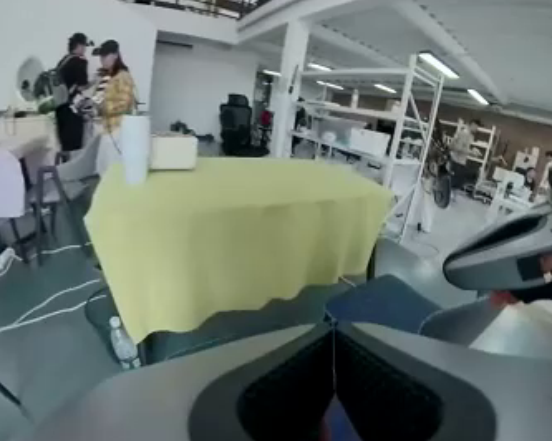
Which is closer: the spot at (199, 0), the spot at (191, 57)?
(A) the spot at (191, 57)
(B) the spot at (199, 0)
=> B
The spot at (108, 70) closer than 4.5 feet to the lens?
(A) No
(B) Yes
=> A
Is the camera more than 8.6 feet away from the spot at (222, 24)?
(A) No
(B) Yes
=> B
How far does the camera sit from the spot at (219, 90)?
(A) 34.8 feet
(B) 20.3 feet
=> B
